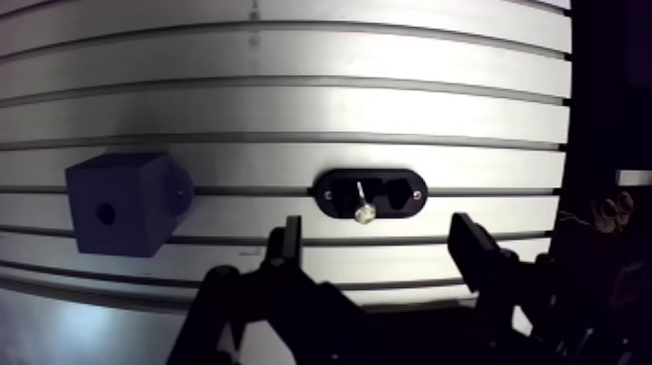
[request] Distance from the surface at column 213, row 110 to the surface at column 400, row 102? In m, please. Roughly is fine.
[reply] Around 0.17 m.
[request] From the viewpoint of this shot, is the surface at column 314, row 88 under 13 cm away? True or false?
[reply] False
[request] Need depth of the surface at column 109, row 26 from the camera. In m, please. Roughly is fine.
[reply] Around 0.29 m.
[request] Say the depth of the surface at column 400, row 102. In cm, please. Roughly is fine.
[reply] It's 32 cm away.
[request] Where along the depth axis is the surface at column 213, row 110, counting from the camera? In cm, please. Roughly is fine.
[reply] Its depth is about 32 cm.
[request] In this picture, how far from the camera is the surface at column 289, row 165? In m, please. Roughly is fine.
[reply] Roughly 0.33 m from the viewpoint.
